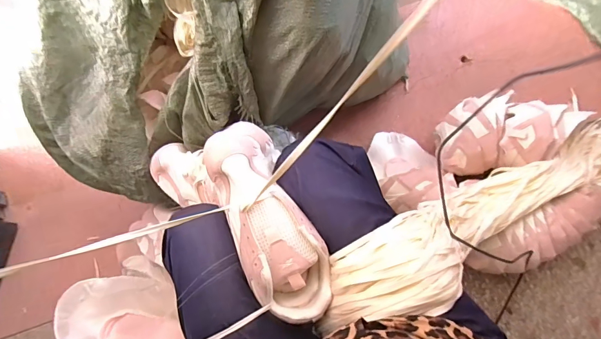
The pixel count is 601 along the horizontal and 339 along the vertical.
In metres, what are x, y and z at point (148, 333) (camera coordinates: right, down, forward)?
(-0.239, 0.258, 0.572)

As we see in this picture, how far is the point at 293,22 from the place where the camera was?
1.743ft

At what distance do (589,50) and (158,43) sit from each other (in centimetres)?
113.7

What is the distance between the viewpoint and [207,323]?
43.7cm

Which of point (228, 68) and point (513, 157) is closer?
point (228, 68)

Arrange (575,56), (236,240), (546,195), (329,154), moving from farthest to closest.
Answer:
1. (575,56)
2. (546,195)
3. (329,154)
4. (236,240)

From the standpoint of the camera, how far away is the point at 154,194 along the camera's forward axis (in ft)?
2.28

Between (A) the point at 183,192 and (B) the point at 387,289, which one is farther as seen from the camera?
(A) the point at 183,192

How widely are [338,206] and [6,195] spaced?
0.97 meters

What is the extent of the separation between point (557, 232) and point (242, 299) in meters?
0.70

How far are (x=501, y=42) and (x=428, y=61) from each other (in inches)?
8.64

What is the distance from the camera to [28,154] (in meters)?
1.05

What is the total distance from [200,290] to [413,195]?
542 millimetres

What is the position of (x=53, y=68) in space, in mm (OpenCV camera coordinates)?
(-468, -191, 684)

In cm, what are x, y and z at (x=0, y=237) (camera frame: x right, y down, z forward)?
(-71.0, 16.0, 85.5)

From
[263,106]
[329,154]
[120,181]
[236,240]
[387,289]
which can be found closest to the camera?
[387,289]

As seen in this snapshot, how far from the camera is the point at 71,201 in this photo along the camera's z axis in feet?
3.31

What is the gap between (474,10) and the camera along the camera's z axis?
106.8cm

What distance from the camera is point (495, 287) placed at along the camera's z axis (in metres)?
0.88

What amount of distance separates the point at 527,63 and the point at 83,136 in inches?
44.37

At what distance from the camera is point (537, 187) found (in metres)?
0.77

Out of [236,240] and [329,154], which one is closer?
[236,240]

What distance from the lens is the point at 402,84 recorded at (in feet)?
3.28
